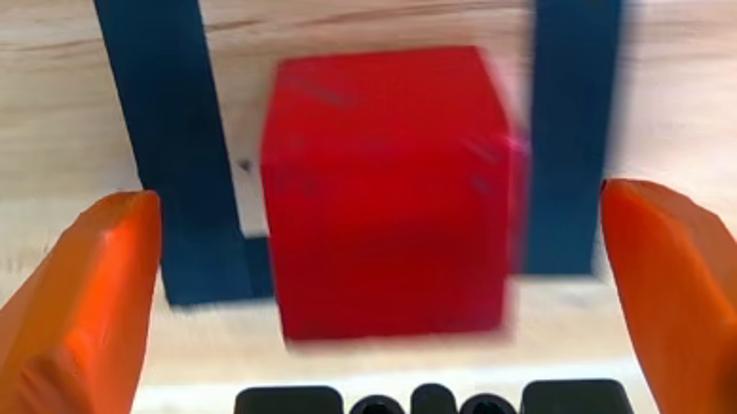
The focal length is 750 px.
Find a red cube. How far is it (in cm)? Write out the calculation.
Pixel: (396, 156)
Edge pixels: (264, 198), (522, 187)
Size in pixels = √((522 - 264)² + (198 - 187)²) = 258 px
Actual size ≈ 3.8 cm
Distance from the camera = focal length · actual size / size in pixels = 750 · 3.8 / 258 = 11.0 cm
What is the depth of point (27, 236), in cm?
16.9
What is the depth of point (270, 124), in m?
0.118
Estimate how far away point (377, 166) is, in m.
0.107
